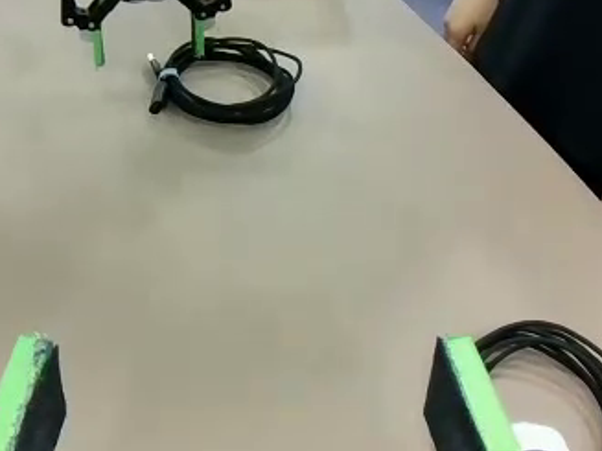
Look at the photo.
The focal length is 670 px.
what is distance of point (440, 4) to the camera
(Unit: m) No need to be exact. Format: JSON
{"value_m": 2.98}
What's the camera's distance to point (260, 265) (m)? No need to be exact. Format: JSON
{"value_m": 0.49}
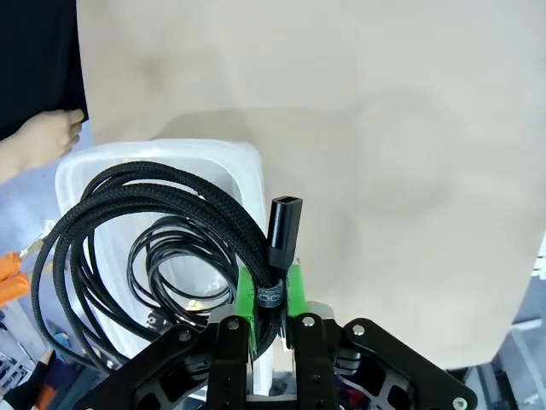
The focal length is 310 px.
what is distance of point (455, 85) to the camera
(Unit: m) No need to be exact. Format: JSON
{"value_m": 0.26}
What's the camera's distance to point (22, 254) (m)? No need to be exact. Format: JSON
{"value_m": 1.54}
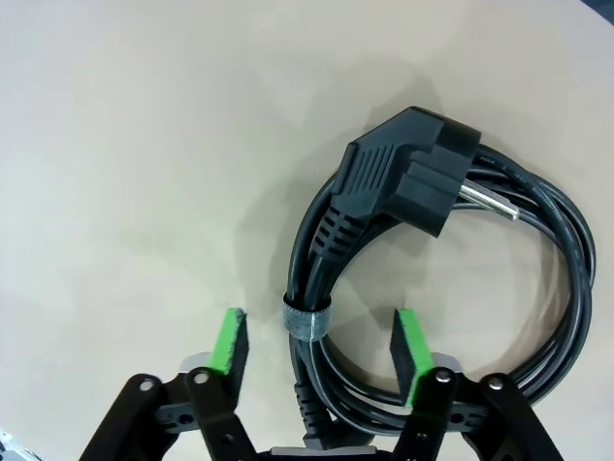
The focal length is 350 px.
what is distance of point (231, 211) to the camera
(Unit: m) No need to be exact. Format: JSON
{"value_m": 0.14}
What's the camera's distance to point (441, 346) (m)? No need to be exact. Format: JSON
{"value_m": 0.15}
